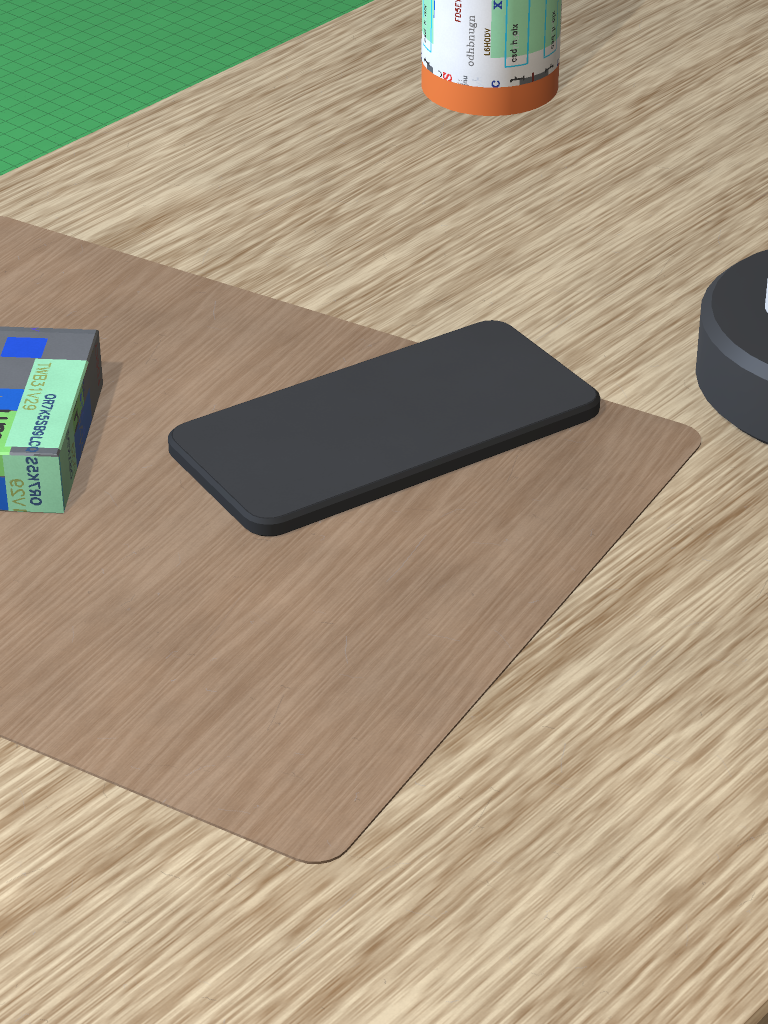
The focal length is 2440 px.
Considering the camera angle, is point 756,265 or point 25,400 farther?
point 756,265

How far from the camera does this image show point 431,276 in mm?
1048

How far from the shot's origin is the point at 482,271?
1052 mm

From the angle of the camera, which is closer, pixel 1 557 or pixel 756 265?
pixel 1 557

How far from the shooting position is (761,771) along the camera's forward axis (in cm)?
78.8

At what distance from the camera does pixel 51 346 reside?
95.0 centimetres

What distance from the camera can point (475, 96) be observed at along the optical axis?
46.02 inches

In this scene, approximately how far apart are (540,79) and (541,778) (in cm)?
48.6

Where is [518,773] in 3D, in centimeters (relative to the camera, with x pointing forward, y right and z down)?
(78.8, 4.3, 8.4)

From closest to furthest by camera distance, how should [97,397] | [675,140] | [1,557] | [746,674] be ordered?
1. [746,674]
2. [1,557]
3. [97,397]
4. [675,140]

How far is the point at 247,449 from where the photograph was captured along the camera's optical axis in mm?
924

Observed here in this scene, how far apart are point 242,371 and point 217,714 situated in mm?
214

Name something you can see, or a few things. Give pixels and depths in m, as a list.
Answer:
- phone (380,426): 0.936 m

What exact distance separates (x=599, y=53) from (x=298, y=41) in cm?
15.3

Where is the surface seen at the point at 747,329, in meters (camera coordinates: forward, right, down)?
(0.945, 0.141, -0.071)

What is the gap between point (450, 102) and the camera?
1177 mm

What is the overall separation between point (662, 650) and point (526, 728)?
0.064 m

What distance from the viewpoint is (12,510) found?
90.4 cm
